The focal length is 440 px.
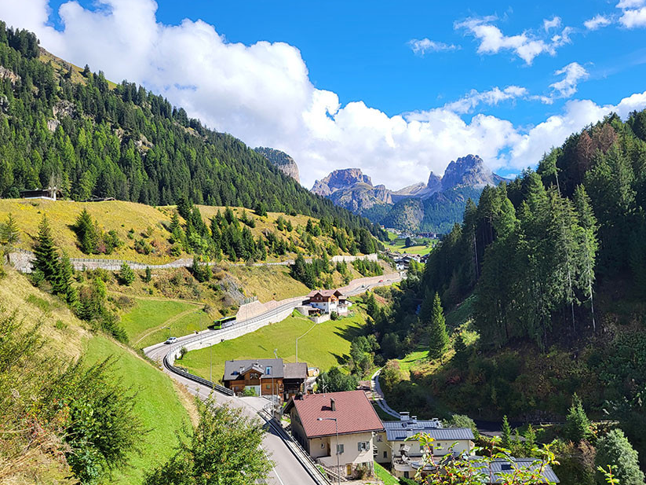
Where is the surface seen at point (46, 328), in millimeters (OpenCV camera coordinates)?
(-19744, 6156, 32556)

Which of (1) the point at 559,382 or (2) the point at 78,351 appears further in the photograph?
(1) the point at 559,382

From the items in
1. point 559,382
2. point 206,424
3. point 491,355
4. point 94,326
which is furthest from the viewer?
point 491,355

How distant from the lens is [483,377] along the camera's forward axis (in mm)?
58042

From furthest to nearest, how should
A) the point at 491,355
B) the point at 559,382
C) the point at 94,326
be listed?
1. the point at 491,355
2. the point at 559,382
3. the point at 94,326

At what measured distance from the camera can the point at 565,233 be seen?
180ft

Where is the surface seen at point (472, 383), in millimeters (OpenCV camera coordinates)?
(20094, 18840, 58631)

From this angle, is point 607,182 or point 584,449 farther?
point 607,182

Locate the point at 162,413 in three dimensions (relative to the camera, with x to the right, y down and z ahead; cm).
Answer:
(-1256, 1333, 3545)

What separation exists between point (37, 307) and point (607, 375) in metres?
57.9

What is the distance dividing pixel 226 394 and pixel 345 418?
23.2 m

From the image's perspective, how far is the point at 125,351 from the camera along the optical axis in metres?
42.4

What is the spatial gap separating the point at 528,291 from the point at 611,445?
75.1 feet

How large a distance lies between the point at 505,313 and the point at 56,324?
2120 inches

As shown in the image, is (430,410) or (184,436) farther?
(430,410)

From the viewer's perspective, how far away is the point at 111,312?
235 feet

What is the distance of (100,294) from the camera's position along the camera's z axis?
232 ft

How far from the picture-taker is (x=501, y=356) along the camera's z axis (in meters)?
59.5

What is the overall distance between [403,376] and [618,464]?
3369cm

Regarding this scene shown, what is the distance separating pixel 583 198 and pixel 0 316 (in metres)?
66.8

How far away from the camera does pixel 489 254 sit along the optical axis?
68.0 meters

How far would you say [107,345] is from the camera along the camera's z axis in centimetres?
3882

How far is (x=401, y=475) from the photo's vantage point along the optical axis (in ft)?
153
